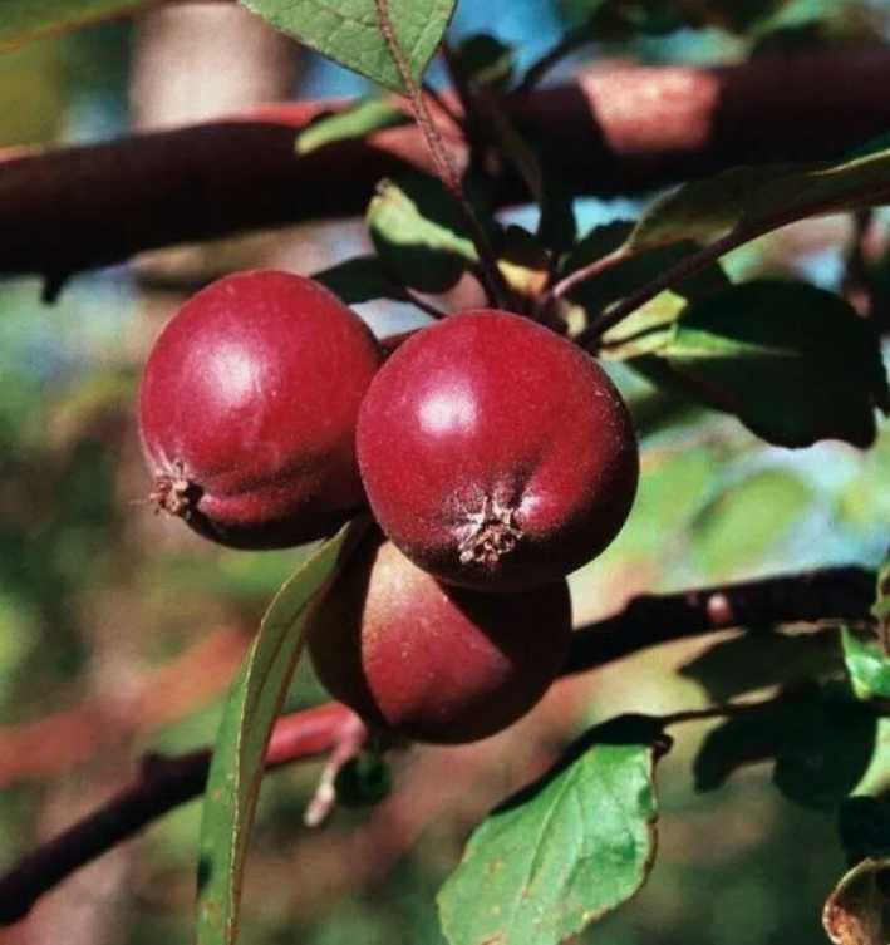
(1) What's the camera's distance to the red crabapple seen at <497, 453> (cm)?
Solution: 28.3 cm.
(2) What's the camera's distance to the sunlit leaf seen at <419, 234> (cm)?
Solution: 35.5 cm.
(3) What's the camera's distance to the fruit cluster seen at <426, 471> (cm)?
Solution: 28.4 cm.
